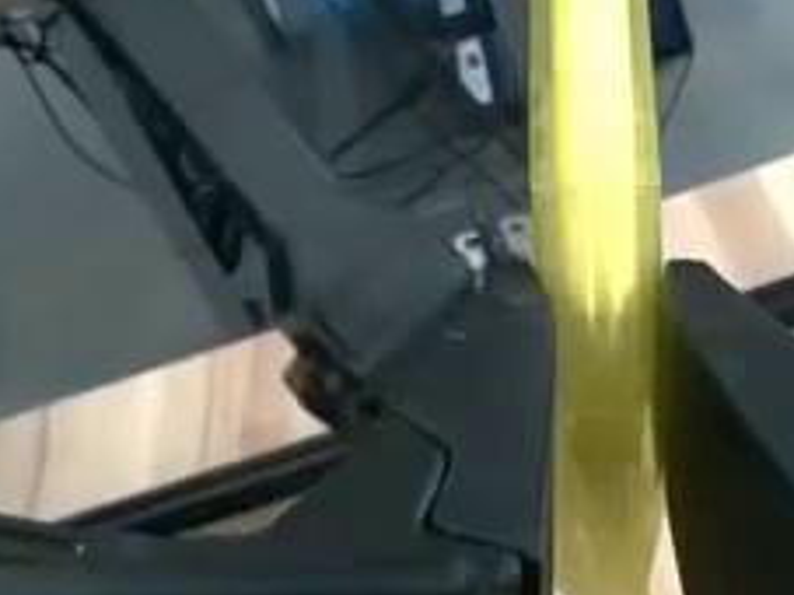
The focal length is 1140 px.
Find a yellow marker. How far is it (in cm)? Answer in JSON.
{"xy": [585, 68], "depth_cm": 10.1}
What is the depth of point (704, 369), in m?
0.086
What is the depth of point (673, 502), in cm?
9.9
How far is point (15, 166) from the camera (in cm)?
266.8
